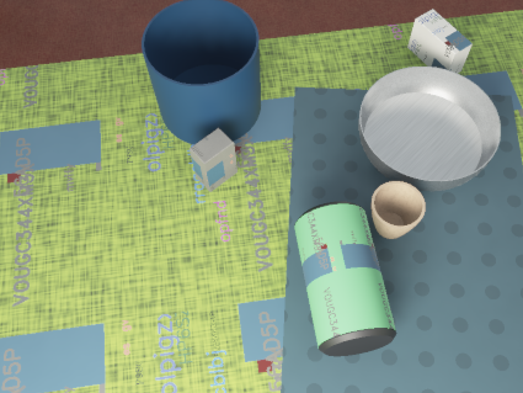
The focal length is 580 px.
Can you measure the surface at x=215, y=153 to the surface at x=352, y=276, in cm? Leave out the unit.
17.5
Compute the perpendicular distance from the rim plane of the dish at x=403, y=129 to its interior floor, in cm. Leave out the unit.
3.2
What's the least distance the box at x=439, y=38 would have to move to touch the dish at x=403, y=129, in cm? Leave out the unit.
1.9
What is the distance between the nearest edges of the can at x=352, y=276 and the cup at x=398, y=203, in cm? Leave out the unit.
0.7
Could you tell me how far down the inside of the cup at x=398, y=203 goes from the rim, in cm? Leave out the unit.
4.1
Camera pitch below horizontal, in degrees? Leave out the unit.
61
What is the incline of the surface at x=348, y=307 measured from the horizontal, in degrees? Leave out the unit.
11
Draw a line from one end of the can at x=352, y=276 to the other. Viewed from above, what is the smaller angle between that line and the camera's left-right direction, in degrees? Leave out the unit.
81
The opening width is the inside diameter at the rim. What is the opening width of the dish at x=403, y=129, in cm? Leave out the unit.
13.7
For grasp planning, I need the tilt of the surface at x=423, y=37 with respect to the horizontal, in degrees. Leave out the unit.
90
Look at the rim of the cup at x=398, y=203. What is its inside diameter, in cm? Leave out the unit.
4.4
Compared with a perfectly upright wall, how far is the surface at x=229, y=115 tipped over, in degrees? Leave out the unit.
0
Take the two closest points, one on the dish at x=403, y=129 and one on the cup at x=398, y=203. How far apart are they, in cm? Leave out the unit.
1.2
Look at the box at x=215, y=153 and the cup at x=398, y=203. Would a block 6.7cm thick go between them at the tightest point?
yes
